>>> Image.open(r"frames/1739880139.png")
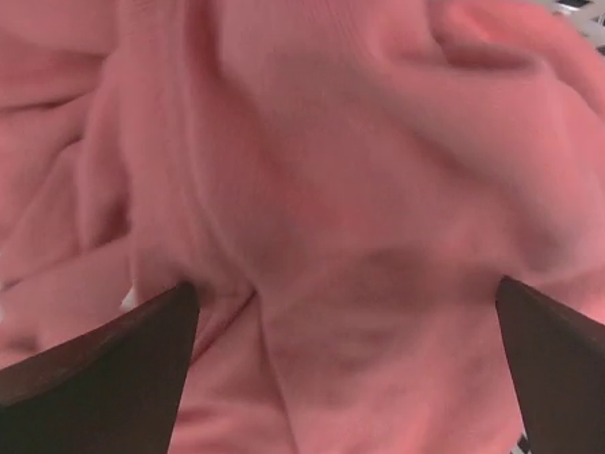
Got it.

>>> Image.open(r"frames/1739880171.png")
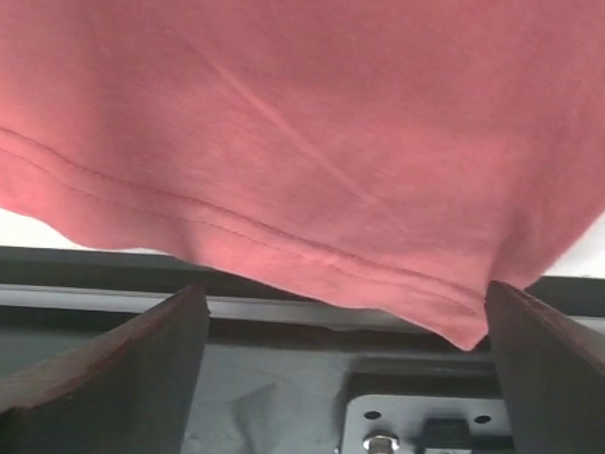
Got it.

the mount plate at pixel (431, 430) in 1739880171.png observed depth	20.5 cm.
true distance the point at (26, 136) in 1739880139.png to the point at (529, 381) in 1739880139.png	15.4 cm.
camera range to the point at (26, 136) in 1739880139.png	16.1 cm.
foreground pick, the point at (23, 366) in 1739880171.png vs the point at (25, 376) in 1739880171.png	The point at (25, 376) in 1739880171.png.
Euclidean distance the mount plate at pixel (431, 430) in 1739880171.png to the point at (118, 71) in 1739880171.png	17.2 cm.
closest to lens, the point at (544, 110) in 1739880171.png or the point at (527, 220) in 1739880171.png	The point at (544, 110) in 1739880171.png.
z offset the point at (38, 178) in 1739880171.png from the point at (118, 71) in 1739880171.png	2.2 cm.
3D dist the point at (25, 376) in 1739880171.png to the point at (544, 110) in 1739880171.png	11.3 cm.
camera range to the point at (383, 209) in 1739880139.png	12.9 cm.
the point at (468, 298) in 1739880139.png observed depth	14.3 cm.
